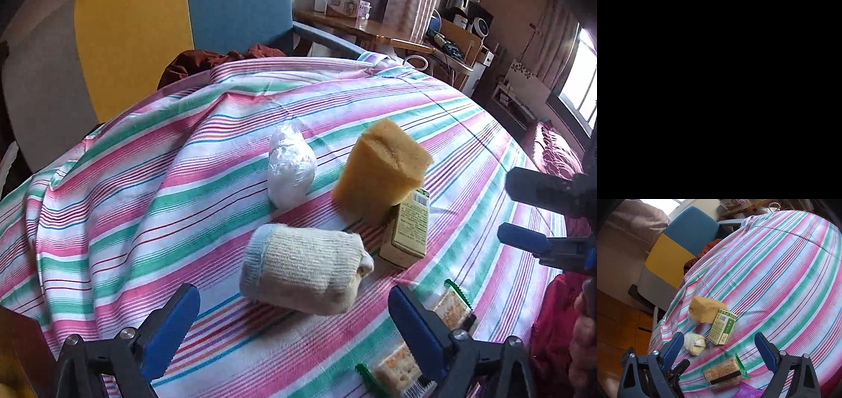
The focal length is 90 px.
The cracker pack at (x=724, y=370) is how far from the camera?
Roughly 14.7 centimeters.
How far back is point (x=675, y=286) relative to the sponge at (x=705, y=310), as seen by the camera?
69.9 centimeters.
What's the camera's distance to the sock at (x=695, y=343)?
About 19.9 centimeters.
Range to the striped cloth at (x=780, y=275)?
I'd estimate 15.8 centimeters.
